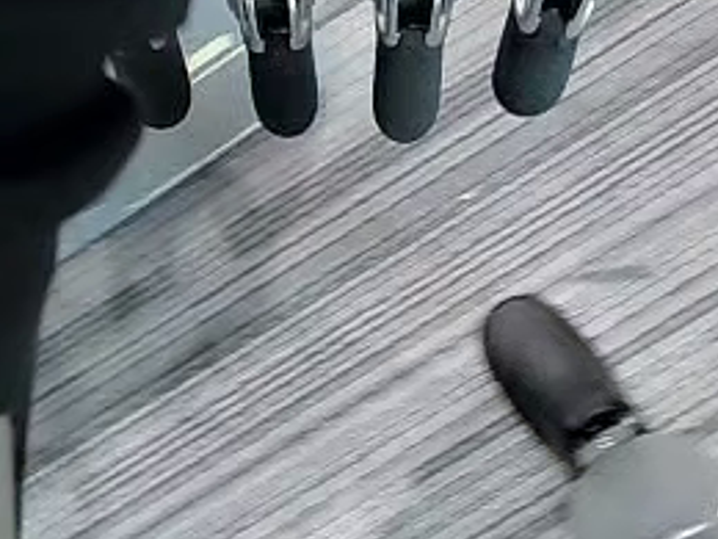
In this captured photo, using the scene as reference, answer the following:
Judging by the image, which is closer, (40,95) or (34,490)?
(40,95)

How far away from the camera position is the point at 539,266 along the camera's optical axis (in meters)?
0.607

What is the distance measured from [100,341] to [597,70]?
0.403m

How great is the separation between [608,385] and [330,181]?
240 mm

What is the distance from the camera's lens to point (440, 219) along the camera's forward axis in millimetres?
620

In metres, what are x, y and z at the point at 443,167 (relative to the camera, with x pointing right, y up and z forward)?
(0.059, 0.072, 0.629)

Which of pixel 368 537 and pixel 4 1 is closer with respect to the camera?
pixel 4 1

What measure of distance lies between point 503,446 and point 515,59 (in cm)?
44.2

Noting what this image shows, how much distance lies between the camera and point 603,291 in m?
0.601

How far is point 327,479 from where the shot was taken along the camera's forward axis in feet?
1.928

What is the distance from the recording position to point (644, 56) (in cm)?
63.5

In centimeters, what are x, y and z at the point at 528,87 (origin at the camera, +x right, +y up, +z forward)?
(3.3, 3.6, 17.8)

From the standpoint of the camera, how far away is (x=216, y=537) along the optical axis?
1.924ft

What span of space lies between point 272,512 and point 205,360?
11.7 centimetres

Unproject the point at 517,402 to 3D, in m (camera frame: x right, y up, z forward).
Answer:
(0.102, -0.086, 0.563)

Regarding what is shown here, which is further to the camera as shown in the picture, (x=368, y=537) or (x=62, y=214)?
(x=368, y=537)

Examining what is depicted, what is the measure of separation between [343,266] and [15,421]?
0.554 metres

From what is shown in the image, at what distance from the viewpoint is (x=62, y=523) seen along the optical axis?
59.9cm

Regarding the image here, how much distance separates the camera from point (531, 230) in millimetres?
614

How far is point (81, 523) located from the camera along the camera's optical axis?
59.8 cm

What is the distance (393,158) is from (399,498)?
0.785 feet
